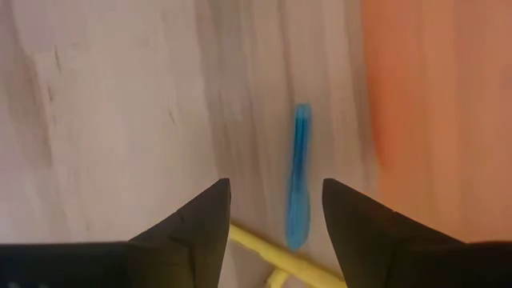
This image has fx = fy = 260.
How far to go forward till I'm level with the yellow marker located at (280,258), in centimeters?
3.6
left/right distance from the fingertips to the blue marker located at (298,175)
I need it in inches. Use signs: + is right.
0.7
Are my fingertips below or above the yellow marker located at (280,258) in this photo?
above
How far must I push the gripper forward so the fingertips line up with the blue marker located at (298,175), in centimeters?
5.0
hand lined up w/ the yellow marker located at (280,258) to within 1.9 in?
no
